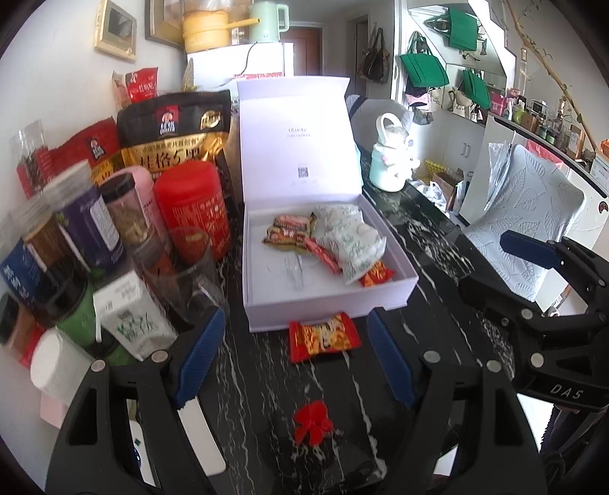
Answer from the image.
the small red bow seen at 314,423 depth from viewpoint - 177 millimeters
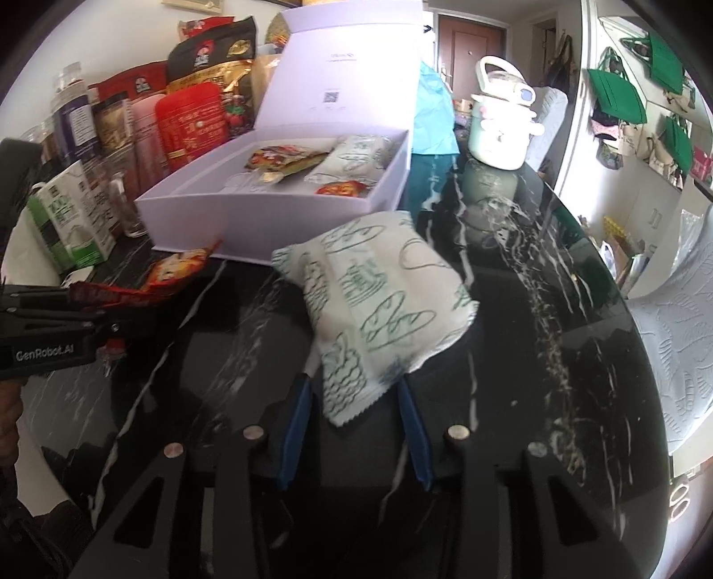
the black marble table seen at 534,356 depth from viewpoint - 136 millimeters
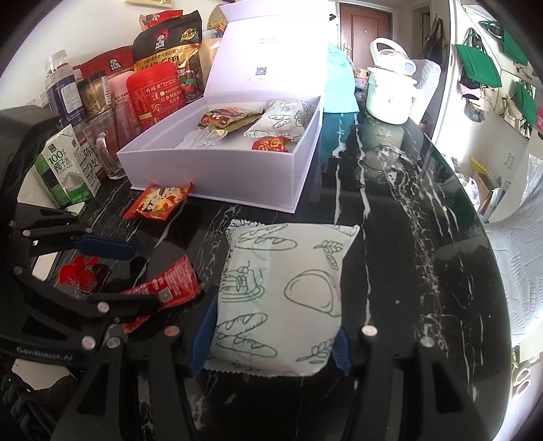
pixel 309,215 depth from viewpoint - 185 millimeters
